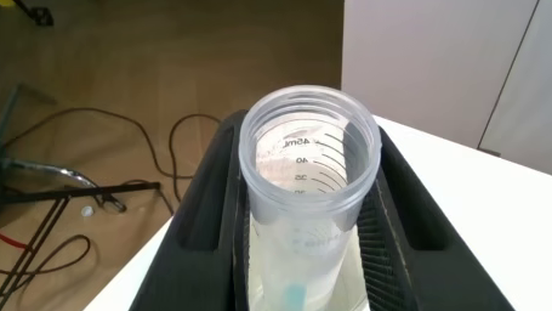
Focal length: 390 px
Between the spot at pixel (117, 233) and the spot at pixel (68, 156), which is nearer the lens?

The spot at pixel (117, 233)

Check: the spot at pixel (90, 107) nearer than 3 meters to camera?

Yes

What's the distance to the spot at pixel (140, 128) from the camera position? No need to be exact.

1.5 meters

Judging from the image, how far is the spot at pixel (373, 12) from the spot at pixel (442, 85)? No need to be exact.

0.3 meters

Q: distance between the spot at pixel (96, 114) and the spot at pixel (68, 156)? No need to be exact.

0.2 meters

